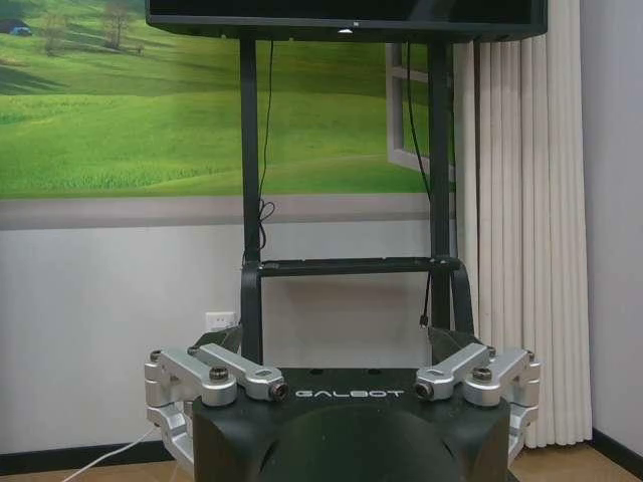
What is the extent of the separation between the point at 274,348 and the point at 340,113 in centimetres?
73.2

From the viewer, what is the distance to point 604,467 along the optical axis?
3.538ft

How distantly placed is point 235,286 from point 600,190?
1083 millimetres

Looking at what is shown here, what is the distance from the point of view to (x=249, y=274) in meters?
0.94

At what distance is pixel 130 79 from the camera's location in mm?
1098

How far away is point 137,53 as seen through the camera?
3.602 feet

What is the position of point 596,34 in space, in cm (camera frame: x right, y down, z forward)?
(79.6, -59.3, 110.6)

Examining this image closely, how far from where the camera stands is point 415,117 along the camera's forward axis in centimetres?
120.3

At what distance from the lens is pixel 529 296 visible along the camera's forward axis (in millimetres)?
1116

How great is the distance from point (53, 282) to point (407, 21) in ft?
3.81

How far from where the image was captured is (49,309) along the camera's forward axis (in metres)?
1.10

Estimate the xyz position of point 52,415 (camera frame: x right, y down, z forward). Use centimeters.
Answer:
(-74.9, 49.1, 111.2)

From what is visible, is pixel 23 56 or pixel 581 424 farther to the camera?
pixel 581 424

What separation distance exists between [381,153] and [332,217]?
0.25 metres

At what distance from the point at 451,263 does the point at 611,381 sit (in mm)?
646

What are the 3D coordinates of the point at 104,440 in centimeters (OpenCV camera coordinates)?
(-61.1, 57.3, 113.2)

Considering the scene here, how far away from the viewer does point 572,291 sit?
1.13 metres

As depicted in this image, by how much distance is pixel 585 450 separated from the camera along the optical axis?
1.15 metres

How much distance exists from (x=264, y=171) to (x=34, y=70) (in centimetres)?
67.5
